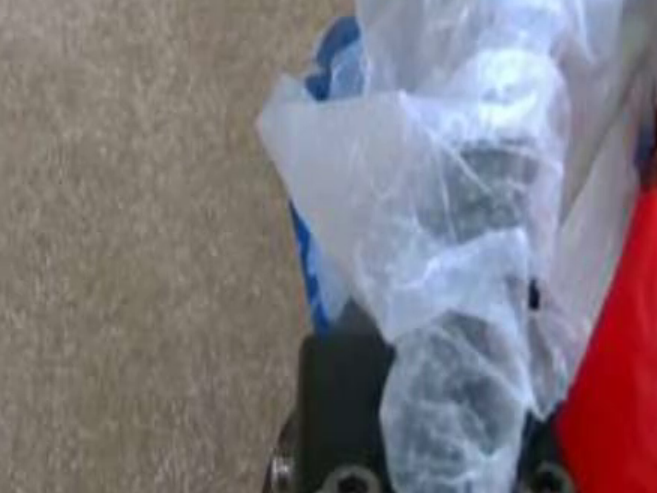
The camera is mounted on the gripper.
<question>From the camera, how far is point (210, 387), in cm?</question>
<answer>40.1 cm.</answer>
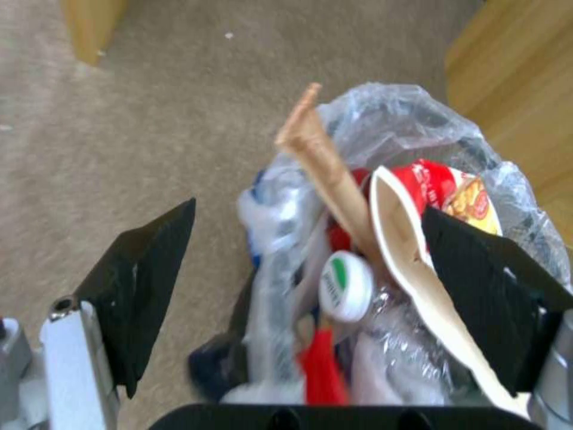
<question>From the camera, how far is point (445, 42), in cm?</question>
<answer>72.1 cm.</answer>
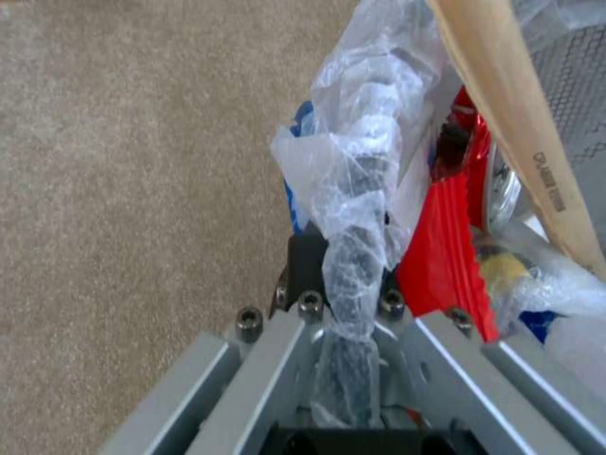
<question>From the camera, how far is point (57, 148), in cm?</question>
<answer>37.7 cm.</answer>
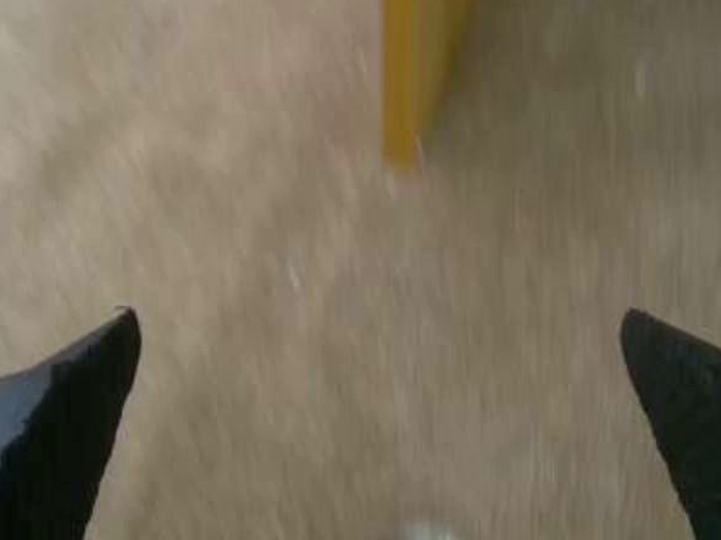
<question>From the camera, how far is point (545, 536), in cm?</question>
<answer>31.3 cm.</answer>
